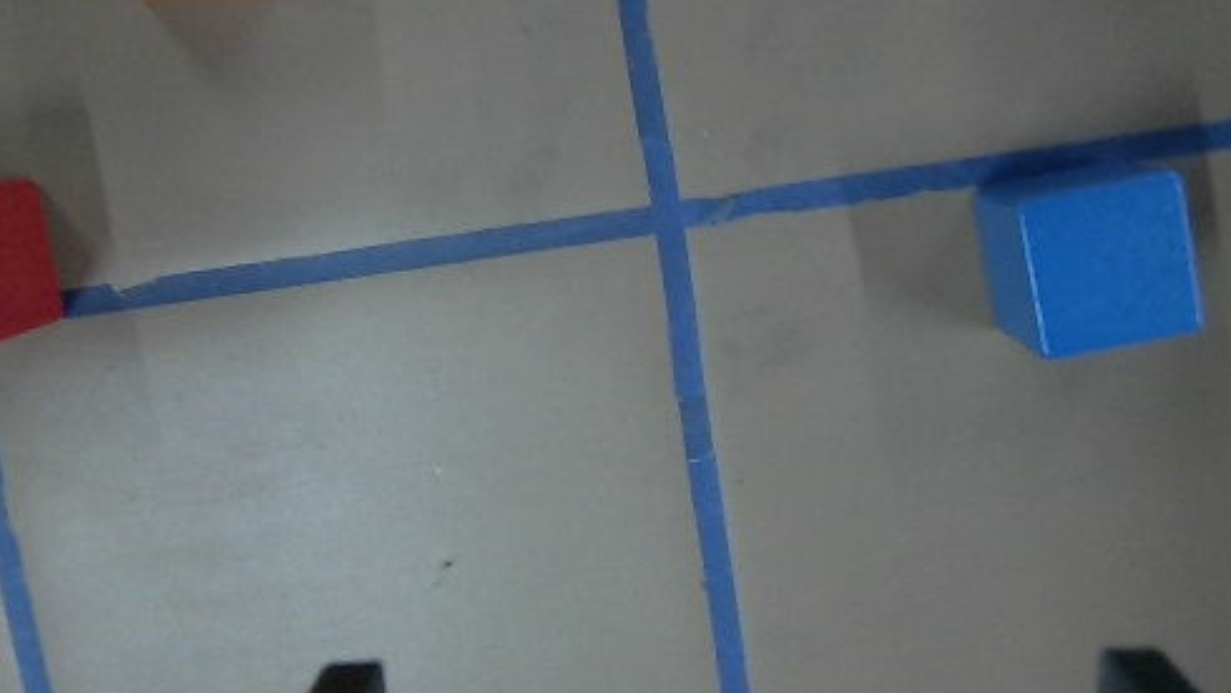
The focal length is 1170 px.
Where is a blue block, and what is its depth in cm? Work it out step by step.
Position in the image: (1086, 247)
Endpoints: (989, 276), (1192, 242)
Size in pixels = sqrt((1192 - 989)^2 + (276 - 242)^2) = 206 px
Actual size: about 6.3 cm
Distance = focal length * actual size / size in pixels = 1170 * 6.3 / 206 = 35.8 cm
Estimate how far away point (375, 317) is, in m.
0.400
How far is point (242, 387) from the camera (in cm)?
40.3
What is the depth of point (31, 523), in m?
0.410
